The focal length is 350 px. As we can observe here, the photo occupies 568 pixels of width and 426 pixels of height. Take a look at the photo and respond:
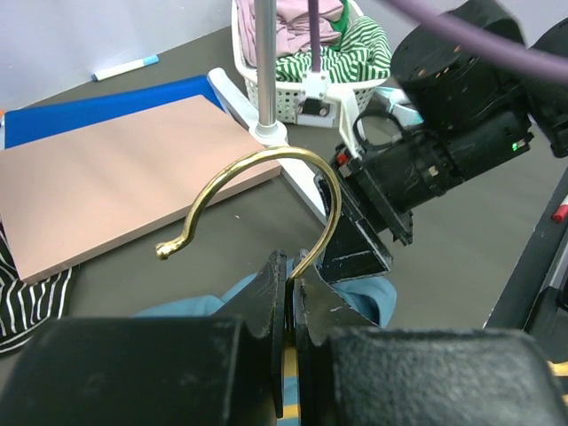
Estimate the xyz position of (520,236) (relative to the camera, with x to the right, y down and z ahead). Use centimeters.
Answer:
(30.8, 3.0, 45.6)

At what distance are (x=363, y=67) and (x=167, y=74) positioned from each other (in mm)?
358

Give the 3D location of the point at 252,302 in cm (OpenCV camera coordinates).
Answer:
(-0.9, 2.3, 8.9)

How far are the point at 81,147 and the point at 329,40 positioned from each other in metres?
0.470

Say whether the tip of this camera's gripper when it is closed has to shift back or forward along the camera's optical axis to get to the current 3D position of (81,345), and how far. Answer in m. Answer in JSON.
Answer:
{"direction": "back", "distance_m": 0.117}

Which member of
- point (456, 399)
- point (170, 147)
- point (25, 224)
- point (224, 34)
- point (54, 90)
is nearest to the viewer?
point (456, 399)

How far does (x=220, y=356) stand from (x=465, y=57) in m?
0.213

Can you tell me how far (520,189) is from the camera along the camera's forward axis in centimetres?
51.1

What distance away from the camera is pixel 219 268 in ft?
1.295

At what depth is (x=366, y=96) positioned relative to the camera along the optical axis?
532 millimetres

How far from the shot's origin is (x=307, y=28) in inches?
25.77

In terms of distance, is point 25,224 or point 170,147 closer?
point 25,224

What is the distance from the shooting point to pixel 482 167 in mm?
250

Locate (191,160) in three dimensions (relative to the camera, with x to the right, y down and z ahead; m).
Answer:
(-0.127, -0.070, 0.451)

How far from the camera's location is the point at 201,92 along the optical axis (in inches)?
23.21

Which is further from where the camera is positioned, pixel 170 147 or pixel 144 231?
pixel 170 147

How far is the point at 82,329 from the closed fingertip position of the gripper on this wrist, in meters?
0.118

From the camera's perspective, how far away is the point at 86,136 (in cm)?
48.7

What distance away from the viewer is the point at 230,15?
755 mm

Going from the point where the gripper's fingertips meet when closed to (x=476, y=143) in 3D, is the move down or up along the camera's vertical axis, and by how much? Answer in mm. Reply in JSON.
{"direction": "up", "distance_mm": 68}

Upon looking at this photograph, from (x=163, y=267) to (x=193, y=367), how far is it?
15.19 inches

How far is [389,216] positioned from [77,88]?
22.85 inches

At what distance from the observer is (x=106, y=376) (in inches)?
1.21

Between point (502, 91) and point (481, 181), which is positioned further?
point (481, 181)

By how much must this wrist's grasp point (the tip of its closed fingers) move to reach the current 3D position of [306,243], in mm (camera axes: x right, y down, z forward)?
(21, 17, 275)

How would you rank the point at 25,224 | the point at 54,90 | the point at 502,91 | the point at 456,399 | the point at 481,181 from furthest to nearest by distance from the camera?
1. the point at 54,90
2. the point at 481,181
3. the point at 25,224
4. the point at 502,91
5. the point at 456,399

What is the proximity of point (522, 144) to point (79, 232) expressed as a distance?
409 mm
